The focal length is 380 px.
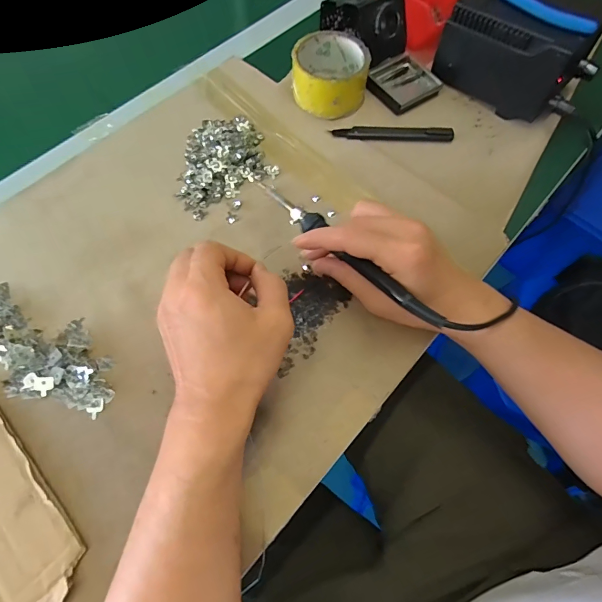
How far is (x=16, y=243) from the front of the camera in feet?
1.191

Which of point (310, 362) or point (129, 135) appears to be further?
point (129, 135)

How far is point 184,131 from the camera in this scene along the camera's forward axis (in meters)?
0.423

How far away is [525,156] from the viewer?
1.388ft

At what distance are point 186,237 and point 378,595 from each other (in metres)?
0.406

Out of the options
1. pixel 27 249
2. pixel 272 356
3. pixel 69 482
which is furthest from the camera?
pixel 27 249

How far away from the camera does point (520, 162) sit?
42.1 cm

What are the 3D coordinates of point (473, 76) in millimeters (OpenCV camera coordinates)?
(196, -254, 428)

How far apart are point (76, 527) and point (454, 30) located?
1.911 feet

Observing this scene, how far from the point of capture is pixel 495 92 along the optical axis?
1.397 ft

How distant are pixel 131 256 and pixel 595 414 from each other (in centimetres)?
42.7

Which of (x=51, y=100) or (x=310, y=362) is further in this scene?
(x=51, y=100)

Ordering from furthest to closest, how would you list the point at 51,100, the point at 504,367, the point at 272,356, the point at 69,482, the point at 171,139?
1. the point at 51,100
2. the point at 171,139
3. the point at 504,367
4. the point at 69,482
5. the point at 272,356

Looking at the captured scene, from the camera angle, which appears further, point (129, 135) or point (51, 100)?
point (51, 100)

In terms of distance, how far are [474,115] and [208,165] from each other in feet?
1.042

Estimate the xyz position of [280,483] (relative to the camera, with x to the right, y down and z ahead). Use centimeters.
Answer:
(-1.6, 14.2, 29.5)

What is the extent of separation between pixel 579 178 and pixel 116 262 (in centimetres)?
116.6

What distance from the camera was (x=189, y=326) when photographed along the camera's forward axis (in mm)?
240

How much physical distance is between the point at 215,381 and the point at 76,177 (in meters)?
0.297

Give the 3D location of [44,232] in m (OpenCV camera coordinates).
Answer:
(-0.251, -0.067, 0.370)

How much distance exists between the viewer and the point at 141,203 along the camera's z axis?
38.7 cm

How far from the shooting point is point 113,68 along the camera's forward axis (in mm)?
1084

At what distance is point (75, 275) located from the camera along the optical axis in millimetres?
356
